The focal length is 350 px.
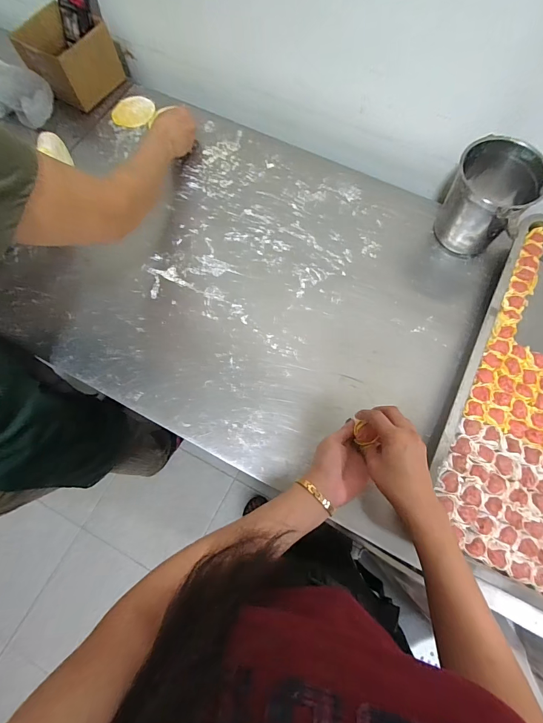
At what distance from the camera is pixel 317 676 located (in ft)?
0.57

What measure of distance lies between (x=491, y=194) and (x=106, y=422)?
846 millimetres

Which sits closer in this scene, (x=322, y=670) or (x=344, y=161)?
(x=322, y=670)

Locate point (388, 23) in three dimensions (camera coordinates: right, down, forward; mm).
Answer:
(185, -532, 567)

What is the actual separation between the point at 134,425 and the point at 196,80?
2.559 feet

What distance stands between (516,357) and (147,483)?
1.20m

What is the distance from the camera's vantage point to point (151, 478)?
4.182 feet

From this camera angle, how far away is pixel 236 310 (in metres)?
0.61

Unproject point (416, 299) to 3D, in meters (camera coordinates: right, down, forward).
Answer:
(0.255, -0.108, 0.611)

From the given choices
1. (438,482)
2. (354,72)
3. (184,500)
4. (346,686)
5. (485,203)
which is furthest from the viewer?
(184,500)

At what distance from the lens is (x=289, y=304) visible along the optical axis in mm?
613

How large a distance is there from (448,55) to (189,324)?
0.60 metres

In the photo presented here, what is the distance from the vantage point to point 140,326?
60.7cm

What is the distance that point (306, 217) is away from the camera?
2.194 feet

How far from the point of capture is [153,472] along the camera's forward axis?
114.4 centimetres

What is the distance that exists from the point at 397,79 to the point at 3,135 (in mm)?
594

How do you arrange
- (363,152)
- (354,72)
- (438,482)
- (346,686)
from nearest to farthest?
(346,686) < (438,482) < (354,72) < (363,152)

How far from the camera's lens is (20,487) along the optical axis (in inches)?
21.24

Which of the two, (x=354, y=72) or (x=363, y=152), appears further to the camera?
(x=363, y=152)

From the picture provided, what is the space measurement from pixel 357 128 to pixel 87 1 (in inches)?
22.09

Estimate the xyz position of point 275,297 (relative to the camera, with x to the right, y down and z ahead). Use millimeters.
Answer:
(8, -112, 619)

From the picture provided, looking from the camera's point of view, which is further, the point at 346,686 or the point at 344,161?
the point at 344,161

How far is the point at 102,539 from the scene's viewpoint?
122.1 centimetres
